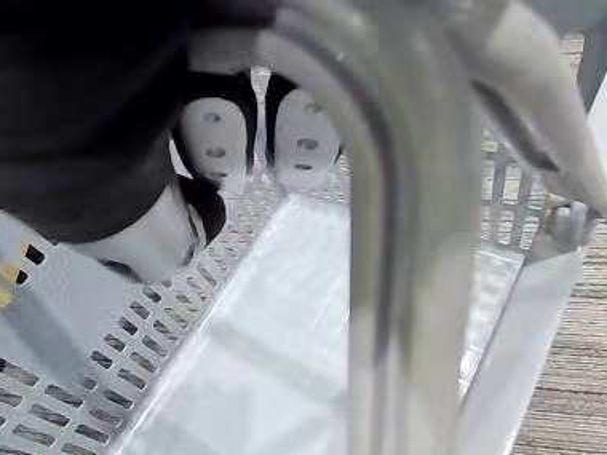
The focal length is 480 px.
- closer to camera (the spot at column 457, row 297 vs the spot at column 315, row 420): the spot at column 457, row 297
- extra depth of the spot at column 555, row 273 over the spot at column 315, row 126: 0.093 m
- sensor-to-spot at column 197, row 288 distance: 0.367 m
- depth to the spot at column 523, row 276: 0.196 m
